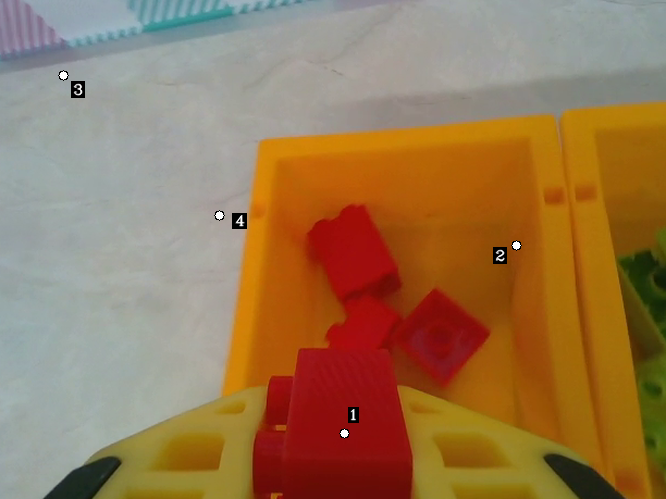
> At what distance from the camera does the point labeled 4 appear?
approx. 27.6 centimeters
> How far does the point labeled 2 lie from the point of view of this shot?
approx. 19.5 centimeters
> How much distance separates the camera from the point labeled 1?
approx. 6.6 centimeters
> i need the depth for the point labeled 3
approx. 36.6 centimeters
